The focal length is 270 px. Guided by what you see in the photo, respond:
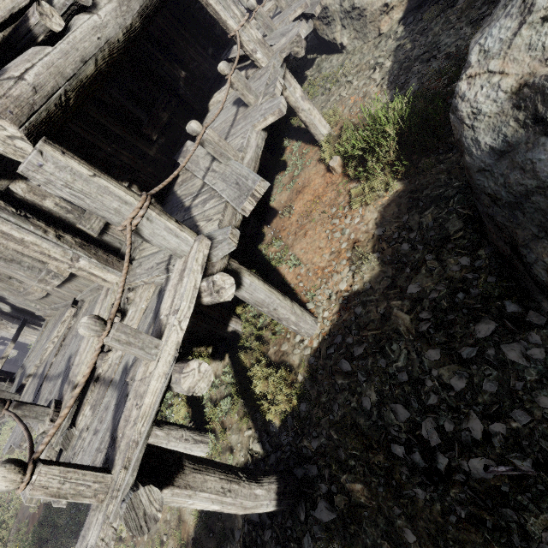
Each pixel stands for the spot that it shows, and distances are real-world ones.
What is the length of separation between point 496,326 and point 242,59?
7.95 meters

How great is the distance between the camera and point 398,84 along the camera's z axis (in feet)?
19.2

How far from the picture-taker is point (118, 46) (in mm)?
3301

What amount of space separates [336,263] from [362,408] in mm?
2410

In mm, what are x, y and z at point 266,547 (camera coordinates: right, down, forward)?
(-99, 3725, 3730)

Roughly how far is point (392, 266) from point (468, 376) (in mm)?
1746

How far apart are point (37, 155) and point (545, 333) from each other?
512 cm

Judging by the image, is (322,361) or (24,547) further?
(24,547)

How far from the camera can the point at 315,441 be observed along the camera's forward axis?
12.7 ft

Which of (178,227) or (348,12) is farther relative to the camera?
(348,12)

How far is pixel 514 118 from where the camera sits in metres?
2.46

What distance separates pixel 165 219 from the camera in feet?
10.2

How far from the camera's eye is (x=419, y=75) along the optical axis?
5504 mm

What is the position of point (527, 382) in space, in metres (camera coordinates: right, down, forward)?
(2.47, 1.06, 2.68)

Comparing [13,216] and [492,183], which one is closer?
[492,183]

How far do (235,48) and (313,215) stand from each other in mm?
5382

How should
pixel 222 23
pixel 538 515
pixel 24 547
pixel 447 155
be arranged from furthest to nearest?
pixel 24 547, pixel 222 23, pixel 447 155, pixel 538 515

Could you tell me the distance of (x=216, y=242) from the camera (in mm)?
3297

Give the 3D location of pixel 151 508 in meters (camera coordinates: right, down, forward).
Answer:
(-0.97, 1.86, 2.17)

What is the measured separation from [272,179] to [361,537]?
24.6 feet

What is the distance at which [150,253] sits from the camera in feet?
14.9

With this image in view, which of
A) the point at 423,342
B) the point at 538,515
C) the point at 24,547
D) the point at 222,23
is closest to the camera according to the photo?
the point at 538,515

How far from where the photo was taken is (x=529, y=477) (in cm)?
242
